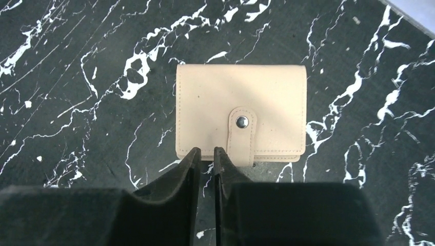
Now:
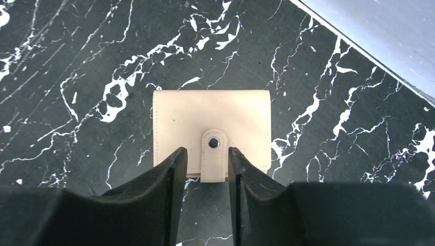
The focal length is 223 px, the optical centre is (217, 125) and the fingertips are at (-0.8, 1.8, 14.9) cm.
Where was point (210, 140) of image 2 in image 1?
[238, 119]
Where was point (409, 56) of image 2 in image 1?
out of view
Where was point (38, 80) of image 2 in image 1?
[58, 54]
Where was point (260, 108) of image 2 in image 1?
[294, 85]
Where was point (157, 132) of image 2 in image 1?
[180, 109]
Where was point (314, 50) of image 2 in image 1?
[358, 22]
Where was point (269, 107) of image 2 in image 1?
[304, 85]
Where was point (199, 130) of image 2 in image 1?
[226, 108]
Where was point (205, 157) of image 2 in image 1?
[232, 138]
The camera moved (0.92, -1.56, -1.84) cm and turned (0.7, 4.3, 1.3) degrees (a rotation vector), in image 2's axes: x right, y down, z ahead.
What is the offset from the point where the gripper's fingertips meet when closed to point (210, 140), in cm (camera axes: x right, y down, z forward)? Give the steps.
Match in image 1: (238, 119)
Lens distortion: small
With the camera's turn undone = (238, 119) rotated by (-0.7, -4.3, -1.3) degrees = (221, 121)
Disparity in y = 121 - 140 = -19 px
Pixels from centre = 121 - 125 = -4 px
Depth = (focal length · move down - pixels from centre · move ahead) / disparity = (223 · (-1.56) - (-4) · (-1.84)) / (-19) = (-347.88 - 7.36) / (-19) = -355.24 / (-19) = 18.7 cm
Right of the camera = (x - centre x) · depth / focal length = (210 - 217) · 18.7 / 223 = -0.6 cm
Down from the camera = (y - centre y) · depth / focal length = (140 - 125) · 18.7 / 223 = 1.3 cm
From the fingertips = (right, down, depth) - fingertips = (-0.6, 1.3, 18.7) - (-0.8, 1.8, 14.9) = (0.2, -0.5, 3.8) cm
Between the fingers? no
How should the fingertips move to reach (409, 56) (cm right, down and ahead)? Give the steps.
Match in image 1: out of view, so can't triangulate
Estimated depth ≈ 21.1 cm
Right of the camera ≈ 18.3 cm
Down from the camera ≈ -6.6 cm
From the fingertips = (right, down, depth) - fingertips = (18.3, -6.6, 21.1) - (-0.8, 1.8, 14.9) = (19.1, -8.4, 6.2) cm
Between the fingers? no
